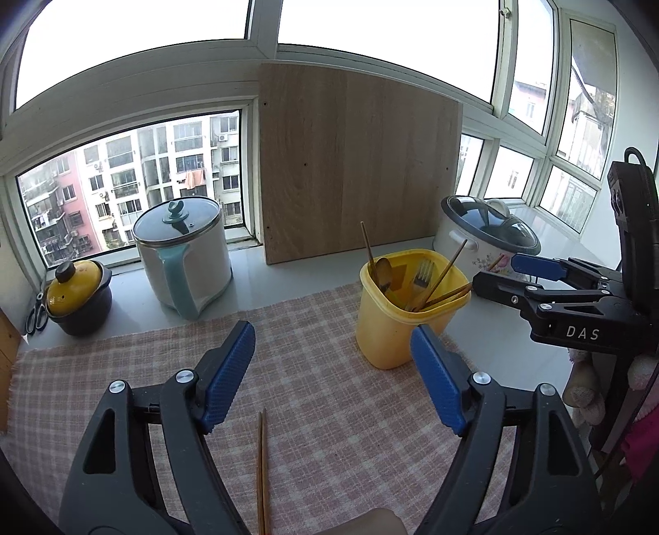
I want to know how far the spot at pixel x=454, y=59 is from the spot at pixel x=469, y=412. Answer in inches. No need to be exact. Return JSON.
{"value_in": 37}
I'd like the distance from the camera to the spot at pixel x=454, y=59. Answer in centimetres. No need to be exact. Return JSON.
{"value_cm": 57}
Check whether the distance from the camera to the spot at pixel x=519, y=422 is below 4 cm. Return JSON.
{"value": false}
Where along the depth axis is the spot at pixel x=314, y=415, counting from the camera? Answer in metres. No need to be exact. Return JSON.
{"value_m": 0.29}
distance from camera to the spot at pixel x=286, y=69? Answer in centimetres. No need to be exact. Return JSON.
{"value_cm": 36}
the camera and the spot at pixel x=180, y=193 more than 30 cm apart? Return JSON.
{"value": true}
